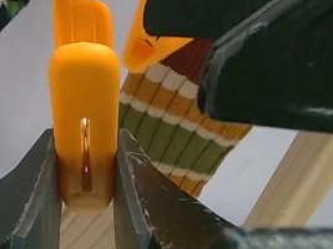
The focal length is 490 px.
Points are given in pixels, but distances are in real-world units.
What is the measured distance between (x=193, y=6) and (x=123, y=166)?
0.188 ft

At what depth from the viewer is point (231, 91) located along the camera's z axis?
8.5 cm

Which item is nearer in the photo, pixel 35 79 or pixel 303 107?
pixel 303 107

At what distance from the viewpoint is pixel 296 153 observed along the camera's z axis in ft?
1.039

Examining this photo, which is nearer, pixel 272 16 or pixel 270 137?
pixel 272 16

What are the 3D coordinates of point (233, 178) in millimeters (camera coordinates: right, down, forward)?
(87, 71, 681)

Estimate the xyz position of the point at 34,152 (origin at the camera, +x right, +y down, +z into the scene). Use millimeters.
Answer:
(-33, 7, 121)

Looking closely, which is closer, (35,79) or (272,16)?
(272,16)

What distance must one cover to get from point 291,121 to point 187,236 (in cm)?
2.6

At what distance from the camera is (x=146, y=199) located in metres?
0.093

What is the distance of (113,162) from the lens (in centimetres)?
12.4

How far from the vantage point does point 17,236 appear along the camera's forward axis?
0.071 metres

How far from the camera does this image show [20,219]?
80 mm

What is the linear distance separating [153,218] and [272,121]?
25mm

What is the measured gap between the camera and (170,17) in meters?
0.147

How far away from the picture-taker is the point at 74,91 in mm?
111

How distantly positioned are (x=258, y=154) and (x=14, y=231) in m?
0.604
